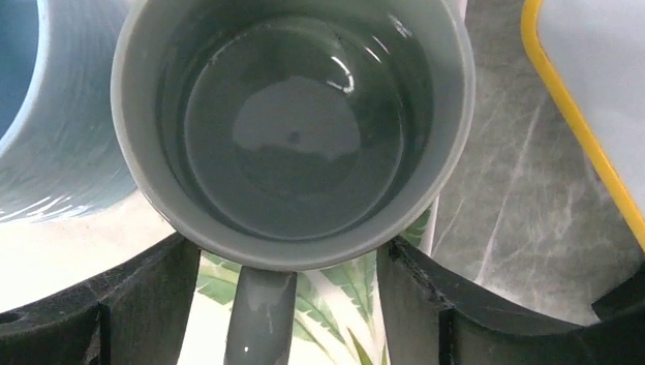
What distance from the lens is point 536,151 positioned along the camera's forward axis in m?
0.20

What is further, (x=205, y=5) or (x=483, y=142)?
(x=483, y=142)

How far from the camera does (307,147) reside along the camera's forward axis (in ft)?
0.46

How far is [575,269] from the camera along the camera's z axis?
0.667 ft

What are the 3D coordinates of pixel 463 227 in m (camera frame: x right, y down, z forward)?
(0.063, 0.020, 0.202)

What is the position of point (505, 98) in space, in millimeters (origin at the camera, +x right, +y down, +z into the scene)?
(82, -37, 203)

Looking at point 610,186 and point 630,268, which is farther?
point 630,268

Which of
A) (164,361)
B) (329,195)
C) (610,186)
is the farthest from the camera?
(610,186)

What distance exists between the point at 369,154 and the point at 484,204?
0.289ft

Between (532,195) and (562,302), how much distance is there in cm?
4.9

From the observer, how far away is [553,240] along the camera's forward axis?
203mm

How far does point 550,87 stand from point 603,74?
0.02m

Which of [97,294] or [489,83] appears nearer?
[97,294]

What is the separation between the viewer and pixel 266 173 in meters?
0.14

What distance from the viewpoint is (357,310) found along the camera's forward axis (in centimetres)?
19.6

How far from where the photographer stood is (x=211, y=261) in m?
0.19

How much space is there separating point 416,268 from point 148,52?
0.08m

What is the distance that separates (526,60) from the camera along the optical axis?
0.20 metres

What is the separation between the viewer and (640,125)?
16.7cm

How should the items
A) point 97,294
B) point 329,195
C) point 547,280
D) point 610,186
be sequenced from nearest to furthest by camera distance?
1. point 97,294
2. point 329,195
3. point 610,186
4. point 547,280

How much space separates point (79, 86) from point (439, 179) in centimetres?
9.4

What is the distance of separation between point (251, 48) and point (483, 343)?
0.11 metres

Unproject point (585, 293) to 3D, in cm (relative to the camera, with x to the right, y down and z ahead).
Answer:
(11.7, 4.9, 20.3)
